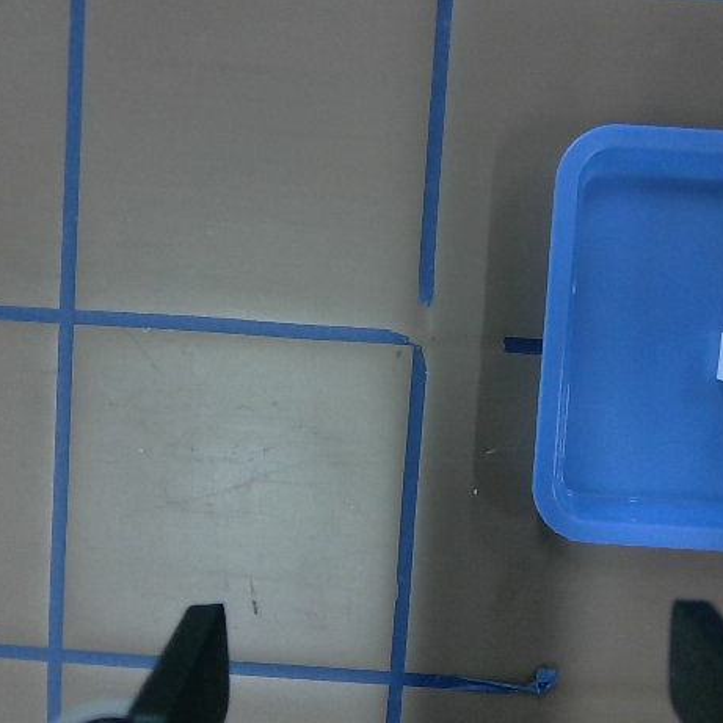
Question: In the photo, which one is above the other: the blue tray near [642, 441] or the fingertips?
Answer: The blue tray near [642, 441].

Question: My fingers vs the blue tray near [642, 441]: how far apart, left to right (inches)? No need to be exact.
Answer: right by 6

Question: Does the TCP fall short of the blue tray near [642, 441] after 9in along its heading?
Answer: Yes.

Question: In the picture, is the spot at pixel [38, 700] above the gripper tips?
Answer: No.

